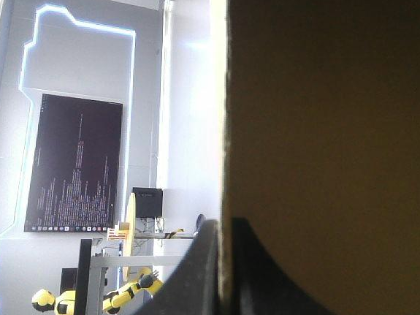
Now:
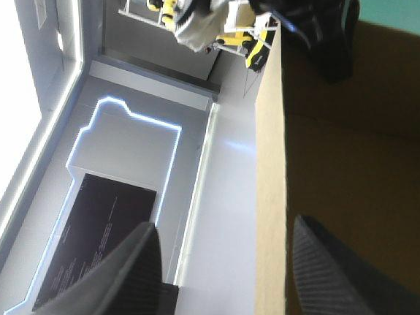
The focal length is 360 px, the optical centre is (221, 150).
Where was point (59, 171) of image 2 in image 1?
[13, 95]
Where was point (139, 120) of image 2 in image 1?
[86, 29]
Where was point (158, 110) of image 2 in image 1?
[107, 15]
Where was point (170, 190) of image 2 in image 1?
[136, 100]
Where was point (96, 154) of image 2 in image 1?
[49, 72]
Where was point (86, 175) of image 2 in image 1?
[43, 95]
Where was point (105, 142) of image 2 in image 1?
[55, 57]
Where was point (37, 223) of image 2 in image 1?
[5, 151]
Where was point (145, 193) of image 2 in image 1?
[111, 106]
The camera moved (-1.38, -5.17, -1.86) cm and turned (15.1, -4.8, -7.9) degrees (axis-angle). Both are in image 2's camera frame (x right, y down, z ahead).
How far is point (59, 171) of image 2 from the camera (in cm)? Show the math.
Same point in image 1: (13, 95)
Lens distortion: small
Corrected for the turn = (13, 95) rotated by (-15.1, 4.8, 7.9) degrees = (57, 166)
Parallax in y = 166 - 171 = -5 px, too small to triangulate
Estimated depth ≈ 474.9 cm
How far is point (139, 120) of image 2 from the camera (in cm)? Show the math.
Same point in image 1: (86, 29)
Lens distortion: small
Corrected for the turn = (86, 29) rotated by (-15.1, 4.8, 7.9) degrees = (136, 116)
Parallax in y = 116 - 120 = -4 px, too small to triangulate
Estimated depth ≈ 545.9 cm
